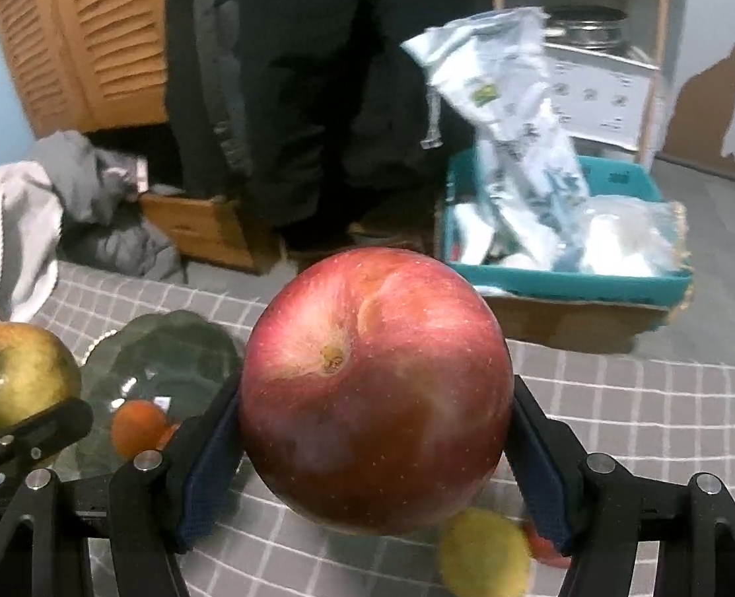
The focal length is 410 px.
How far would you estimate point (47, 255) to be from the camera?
491 millimetres

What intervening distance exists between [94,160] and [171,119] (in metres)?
0.302

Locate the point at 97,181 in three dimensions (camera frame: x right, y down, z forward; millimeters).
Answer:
(-592, -245, 722)

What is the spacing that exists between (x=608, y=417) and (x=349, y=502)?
0.323 m

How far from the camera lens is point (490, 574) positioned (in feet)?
0.686

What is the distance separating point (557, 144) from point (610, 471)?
58.4 centimetres

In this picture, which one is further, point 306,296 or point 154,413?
point 154,413

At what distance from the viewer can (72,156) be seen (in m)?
0.682

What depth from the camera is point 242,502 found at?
0.959 ft

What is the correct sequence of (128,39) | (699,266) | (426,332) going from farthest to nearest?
1. (699,266)
2. (128,39)
3. (426,332)

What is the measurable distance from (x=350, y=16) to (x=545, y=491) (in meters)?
0.532

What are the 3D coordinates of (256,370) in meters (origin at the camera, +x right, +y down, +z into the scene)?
(-0.027, 0.018, 0.097)

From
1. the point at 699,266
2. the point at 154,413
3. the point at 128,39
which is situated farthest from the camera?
the point at 699,266

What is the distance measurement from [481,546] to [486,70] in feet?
1.565

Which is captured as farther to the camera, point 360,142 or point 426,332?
point 360,142

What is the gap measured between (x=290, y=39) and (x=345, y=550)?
0.530 meters

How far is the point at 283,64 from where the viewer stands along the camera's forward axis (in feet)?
1.422

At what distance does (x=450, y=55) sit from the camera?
0.402m

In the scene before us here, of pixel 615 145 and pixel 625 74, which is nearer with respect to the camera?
pixel 625 74

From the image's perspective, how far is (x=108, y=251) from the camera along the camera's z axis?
819mm

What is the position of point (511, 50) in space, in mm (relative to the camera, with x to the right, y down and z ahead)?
(193, -330, 448)

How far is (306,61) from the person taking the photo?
1.448 ft

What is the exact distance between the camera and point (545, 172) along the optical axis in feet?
1.602
